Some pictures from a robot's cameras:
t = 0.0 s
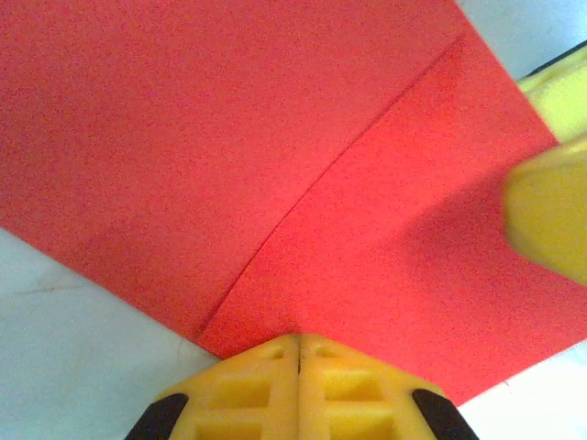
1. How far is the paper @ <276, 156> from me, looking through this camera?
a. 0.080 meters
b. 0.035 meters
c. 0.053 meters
a. 0.080 meters
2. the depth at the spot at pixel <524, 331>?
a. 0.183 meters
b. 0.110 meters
b. 0.110 meters
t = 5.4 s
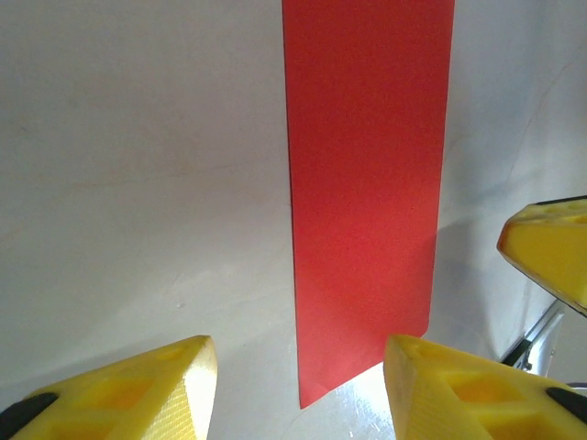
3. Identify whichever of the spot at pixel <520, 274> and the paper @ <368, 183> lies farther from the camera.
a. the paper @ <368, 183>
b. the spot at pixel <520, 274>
b. the spot at pixel <520, 274>
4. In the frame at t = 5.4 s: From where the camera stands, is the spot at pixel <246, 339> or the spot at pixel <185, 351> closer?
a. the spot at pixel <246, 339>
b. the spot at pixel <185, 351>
b. the spot at pixel <185, 351>
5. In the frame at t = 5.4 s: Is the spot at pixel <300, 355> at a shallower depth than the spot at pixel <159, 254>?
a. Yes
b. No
b. No
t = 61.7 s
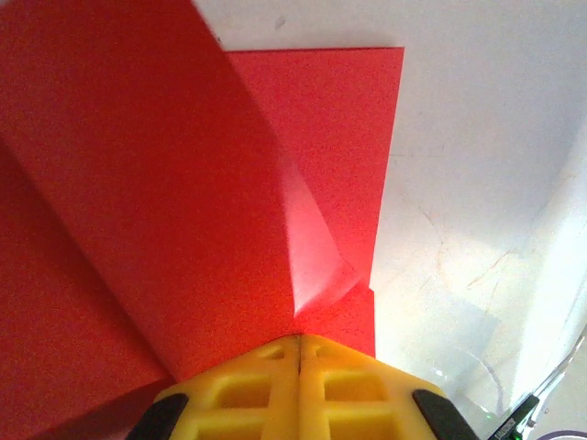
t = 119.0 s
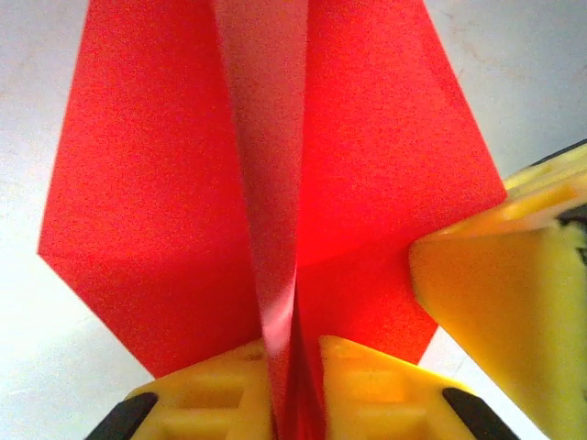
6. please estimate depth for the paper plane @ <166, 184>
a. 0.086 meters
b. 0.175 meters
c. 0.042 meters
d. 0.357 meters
a. 0.086 meters
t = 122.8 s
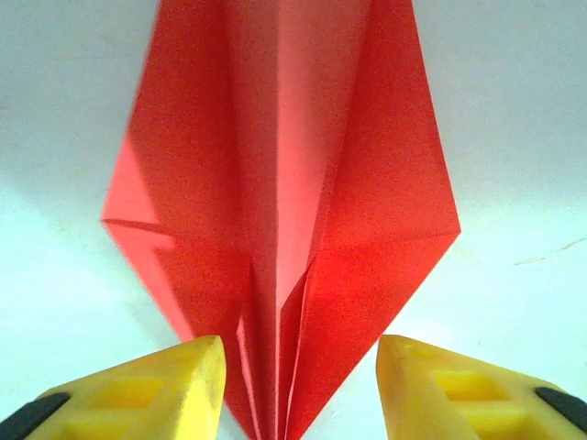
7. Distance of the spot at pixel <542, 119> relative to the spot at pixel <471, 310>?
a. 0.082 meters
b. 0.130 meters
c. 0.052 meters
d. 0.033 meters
a. 0.082 meters
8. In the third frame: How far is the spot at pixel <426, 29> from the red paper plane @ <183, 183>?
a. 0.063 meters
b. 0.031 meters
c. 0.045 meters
a. 0.063 meters
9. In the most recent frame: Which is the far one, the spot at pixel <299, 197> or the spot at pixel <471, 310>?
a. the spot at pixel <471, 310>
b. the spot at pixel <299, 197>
a. the spot at pixel <471, 310>
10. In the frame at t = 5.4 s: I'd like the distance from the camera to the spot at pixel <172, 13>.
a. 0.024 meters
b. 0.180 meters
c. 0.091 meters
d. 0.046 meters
c. 0.091 meters
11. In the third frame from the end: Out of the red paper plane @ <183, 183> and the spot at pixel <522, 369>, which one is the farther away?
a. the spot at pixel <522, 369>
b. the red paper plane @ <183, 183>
a. the spot at pixel <522, 369>
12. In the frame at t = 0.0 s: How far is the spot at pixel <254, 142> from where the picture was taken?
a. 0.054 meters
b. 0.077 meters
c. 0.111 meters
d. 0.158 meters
b. 0.077 meters
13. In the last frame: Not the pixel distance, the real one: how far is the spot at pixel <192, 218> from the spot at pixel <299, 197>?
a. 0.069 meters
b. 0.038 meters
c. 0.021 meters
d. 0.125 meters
b. 0.038 meters
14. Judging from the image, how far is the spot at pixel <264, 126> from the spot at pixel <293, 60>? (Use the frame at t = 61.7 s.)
0.012 meters
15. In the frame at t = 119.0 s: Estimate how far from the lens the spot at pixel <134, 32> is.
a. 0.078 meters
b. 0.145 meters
a. 0.078 meters
